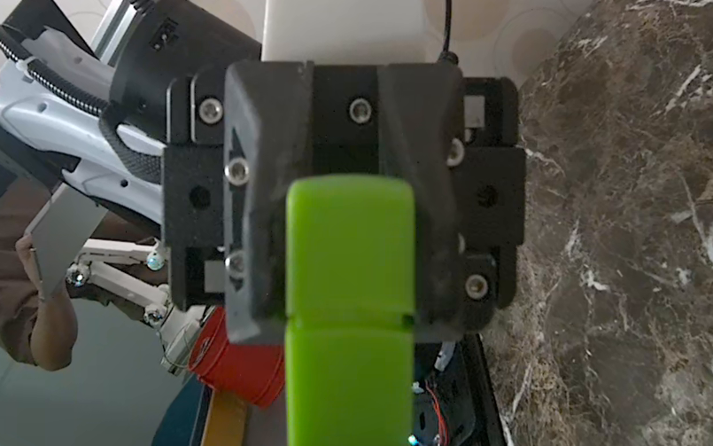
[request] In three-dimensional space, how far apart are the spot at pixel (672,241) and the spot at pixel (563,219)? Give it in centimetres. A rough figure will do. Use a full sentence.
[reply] Measured in 3D, the distance from the spot at pixel (672,241) to the spot at pixel (563,219) is 11 cm.
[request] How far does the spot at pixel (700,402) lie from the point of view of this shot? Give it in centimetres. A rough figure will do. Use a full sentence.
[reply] The camera sees the spot at pixel (700,402) at a depth of 32 cm.
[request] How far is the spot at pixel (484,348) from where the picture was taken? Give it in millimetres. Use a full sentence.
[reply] In camera coordinates, the spot at pixel (484,348) has a depth of 503 mm.
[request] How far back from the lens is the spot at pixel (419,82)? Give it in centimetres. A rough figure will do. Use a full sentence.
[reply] From where the picture was taken, the spot at pixel (419,82) is about 14 cm away.
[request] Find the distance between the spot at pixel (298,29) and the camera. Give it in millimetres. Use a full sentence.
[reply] The estimated depth of the spot at pixel (298,29) from the camera is 161 mm.
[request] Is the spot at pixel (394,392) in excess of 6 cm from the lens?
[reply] yes
